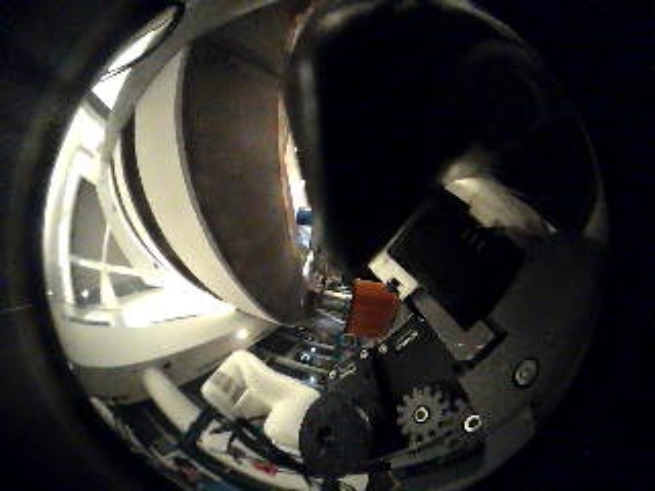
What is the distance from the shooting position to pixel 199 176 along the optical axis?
3.675 ft

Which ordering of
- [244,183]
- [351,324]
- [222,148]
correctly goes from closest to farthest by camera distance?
1. [222,148]
2. [244,183]
3. [351,324]

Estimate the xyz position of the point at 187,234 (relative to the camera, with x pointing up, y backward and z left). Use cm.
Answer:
(8.8, -145.0, 161.4)

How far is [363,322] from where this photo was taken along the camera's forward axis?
266.7 centimetres

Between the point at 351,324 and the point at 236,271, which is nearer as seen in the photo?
the point at 236,271

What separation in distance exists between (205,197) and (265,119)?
1323 millimetres

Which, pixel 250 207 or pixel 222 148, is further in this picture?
pixel 250 207

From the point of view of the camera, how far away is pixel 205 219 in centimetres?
132.5

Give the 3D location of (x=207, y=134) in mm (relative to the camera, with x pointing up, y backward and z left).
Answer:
(993, -1019, 1076)

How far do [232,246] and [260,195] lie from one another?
2.785ft

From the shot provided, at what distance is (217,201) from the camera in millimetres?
1427

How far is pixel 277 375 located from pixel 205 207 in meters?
1.610

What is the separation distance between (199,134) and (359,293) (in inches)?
117.62

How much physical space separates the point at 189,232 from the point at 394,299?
3184 mm

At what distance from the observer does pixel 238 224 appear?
1824mm

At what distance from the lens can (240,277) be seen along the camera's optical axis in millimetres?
2055

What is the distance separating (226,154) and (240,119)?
45.2 cm

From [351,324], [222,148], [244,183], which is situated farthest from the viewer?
[351,324]

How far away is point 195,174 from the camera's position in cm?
107.2

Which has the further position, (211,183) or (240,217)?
(240,217)

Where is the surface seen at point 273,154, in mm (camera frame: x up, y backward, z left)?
(1335, -2127, 787)

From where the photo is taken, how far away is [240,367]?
0.928ft

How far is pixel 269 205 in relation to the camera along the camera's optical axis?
240.7cm
